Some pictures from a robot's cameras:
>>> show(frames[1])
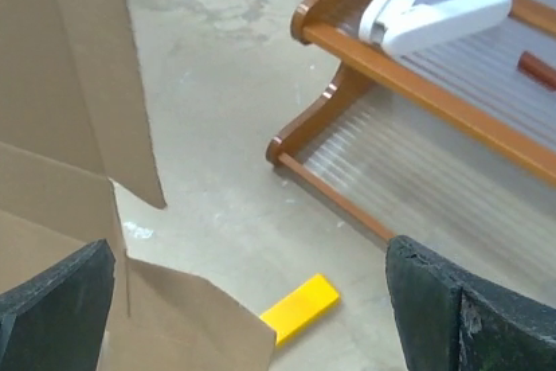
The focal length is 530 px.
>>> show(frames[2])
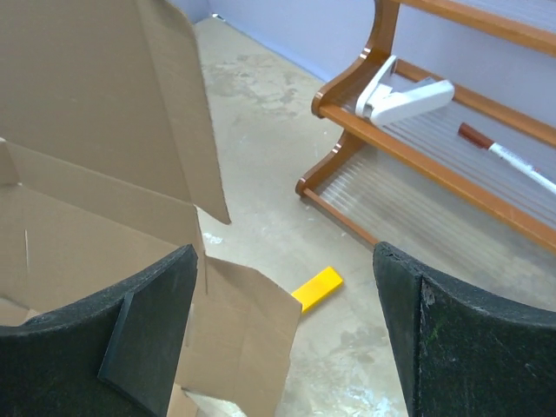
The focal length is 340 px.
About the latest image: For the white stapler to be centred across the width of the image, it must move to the left.
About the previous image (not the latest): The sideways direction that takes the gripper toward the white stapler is right.
